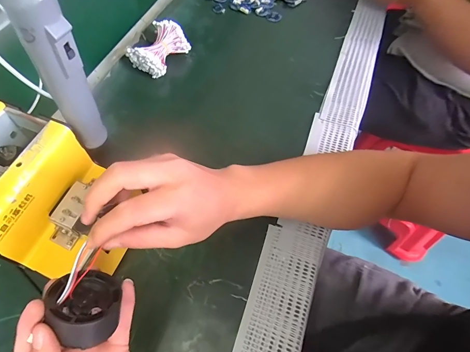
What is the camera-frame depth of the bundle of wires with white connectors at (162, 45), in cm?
52.4
